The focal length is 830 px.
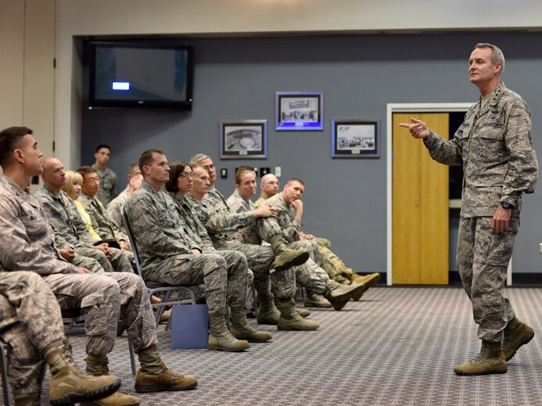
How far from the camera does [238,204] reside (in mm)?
6325

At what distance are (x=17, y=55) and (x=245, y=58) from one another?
2.62 meters

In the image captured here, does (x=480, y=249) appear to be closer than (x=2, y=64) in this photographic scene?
Yes

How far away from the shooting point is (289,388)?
357cm

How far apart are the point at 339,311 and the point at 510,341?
2785mm

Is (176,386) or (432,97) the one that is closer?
(176,386)

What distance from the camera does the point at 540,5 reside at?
29.9 feet

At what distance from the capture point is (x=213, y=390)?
3493 mm

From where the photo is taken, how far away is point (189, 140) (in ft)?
32.1

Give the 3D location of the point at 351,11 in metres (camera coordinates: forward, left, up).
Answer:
(9.31, -0.90, 2.15)

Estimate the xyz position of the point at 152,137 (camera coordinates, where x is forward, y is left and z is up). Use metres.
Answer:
(9.84, 1.40, 0.78)

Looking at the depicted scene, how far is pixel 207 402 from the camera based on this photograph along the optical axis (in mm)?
3255

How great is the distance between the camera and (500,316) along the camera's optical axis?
12.8 ft

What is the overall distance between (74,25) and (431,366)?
6894 millimetres

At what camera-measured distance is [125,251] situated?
585 cm

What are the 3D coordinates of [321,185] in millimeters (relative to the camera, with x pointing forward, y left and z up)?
(9647, -590, 204)

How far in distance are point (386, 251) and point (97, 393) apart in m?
7.09

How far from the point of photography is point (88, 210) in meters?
6.43

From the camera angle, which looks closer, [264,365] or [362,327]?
[264,365]

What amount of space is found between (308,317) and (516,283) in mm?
3947

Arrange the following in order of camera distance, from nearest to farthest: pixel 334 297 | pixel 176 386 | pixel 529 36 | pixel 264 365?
pixel 176 386, pixel 264 365, pixel 334 297, pixel 529 36

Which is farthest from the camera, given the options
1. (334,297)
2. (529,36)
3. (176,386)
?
(529,36)

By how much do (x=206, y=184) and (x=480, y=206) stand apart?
6.84ft
